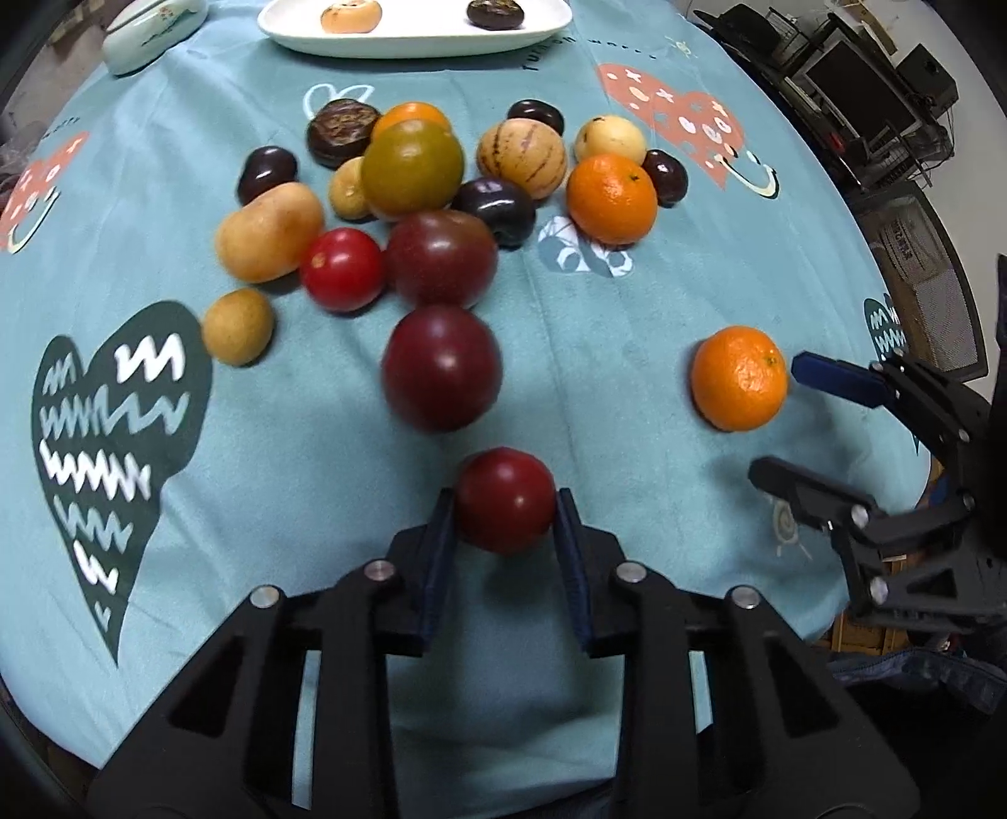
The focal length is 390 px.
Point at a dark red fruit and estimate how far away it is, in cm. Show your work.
Pixel: (442, 371)
Edge pixels: (441, 305), (441, 431)
Size in the image = 431 − 305 = 126 px
Physical size ≈ 3.7 cm
Depth = focal length × physical size / size in the image = 390 × 3.7 / 126 = 11.5 cm
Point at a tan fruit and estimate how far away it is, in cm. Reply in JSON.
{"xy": [522, 152], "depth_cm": 13.4}
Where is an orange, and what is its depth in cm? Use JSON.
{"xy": [739, 371], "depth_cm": 13.4}
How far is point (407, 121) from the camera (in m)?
0.108
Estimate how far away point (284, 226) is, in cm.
10.6
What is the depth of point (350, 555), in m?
0.116
